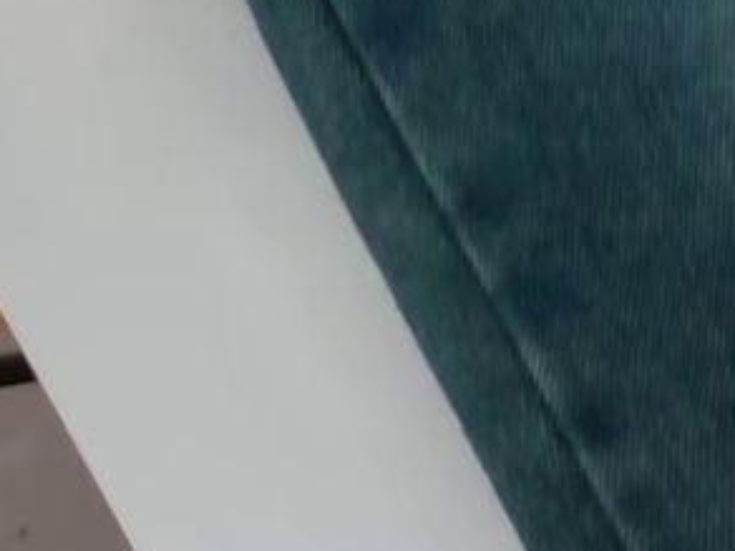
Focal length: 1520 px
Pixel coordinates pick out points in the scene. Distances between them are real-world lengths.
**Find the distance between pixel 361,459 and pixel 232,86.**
They're about 6.2 centimetres apart.

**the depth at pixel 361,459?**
Roughly 23.3 centimetres from the viewpoint.

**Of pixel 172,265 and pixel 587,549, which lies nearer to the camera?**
Pixel 587,549 is closer.

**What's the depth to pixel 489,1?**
About 21.4 centimetres from the camera.

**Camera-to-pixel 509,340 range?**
Depth: 21.4 centimetres.

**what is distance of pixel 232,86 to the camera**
The depth is 24.1 centimetres.

